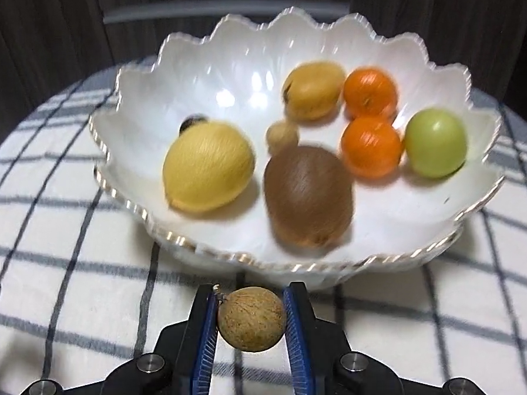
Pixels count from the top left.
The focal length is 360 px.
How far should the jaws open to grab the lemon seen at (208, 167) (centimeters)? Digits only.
5.4
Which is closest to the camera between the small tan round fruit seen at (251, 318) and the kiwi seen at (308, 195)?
small tan round fruit
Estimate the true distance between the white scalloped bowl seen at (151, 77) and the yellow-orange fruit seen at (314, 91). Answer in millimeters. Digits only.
136
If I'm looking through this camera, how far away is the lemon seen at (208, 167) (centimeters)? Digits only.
21.2
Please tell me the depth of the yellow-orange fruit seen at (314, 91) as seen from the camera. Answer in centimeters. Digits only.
28.1
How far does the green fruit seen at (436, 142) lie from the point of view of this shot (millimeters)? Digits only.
212
